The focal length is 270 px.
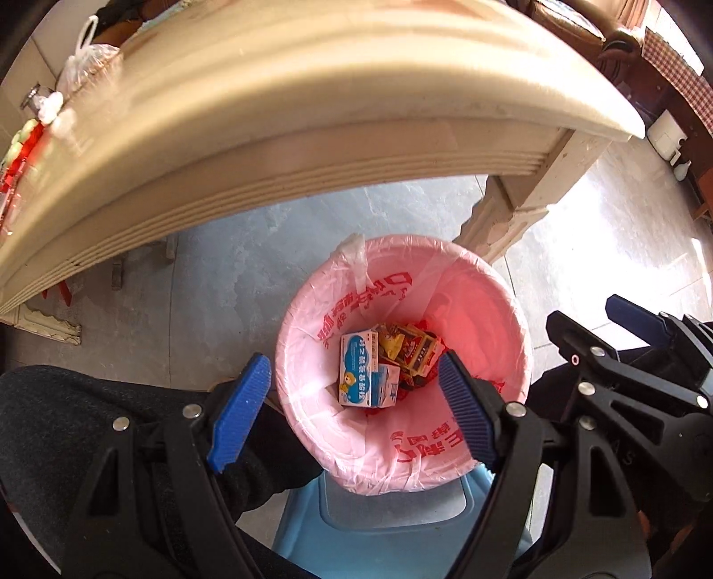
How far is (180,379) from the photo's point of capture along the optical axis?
50.4 cm

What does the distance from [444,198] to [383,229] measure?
0.17 m

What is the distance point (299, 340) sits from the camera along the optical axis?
27.0 centimetres

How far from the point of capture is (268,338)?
525 mm

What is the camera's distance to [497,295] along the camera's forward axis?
260 mm

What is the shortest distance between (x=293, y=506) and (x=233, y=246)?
1.785ft

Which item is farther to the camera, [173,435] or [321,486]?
[321,486]

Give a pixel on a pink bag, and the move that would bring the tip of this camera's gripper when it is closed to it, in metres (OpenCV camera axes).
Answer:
(490, 312), offset (0.151, -0.005, 0.151)

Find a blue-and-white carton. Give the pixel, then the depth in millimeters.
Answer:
[359,370], 378 millimeters

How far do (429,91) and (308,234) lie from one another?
0.50 meters

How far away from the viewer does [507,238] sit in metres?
0.34

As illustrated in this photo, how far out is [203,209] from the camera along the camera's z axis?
0.18 m

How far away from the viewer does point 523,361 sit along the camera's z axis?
0.23 meters

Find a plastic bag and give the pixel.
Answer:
(89,67)

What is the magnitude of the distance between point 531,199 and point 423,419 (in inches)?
12.61

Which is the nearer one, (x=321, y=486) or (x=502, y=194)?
(x=502, y=194)

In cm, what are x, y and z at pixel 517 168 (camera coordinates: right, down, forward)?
(14.1, -10.4, 19.5)

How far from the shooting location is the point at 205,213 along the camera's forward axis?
18.2cm

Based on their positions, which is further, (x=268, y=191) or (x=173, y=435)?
(x=268, y=191)

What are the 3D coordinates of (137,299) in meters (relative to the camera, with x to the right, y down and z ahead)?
(-0.591, 0.036, 0.565)
